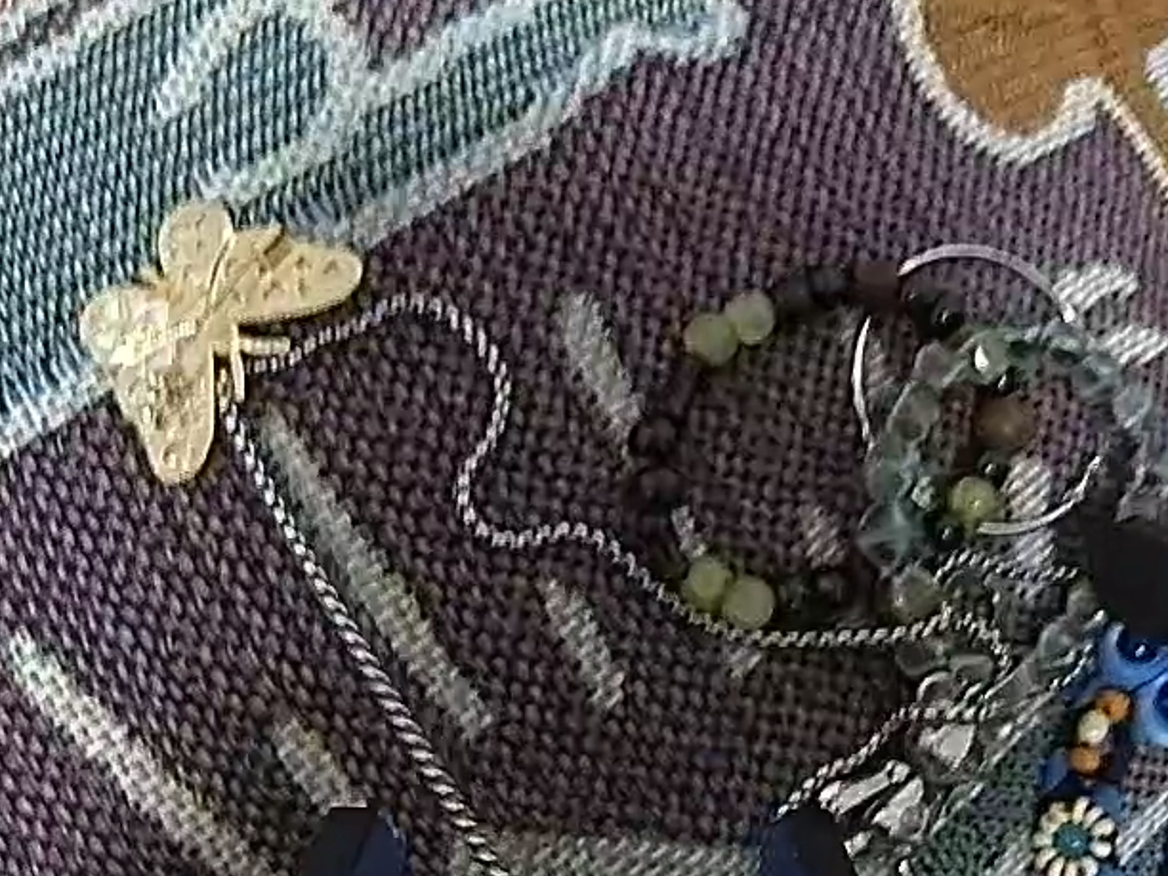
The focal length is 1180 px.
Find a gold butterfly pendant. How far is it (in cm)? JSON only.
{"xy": [208, 331], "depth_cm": 16.3}
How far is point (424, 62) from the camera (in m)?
0.18
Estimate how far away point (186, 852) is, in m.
0.16
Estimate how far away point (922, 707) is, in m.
0.18
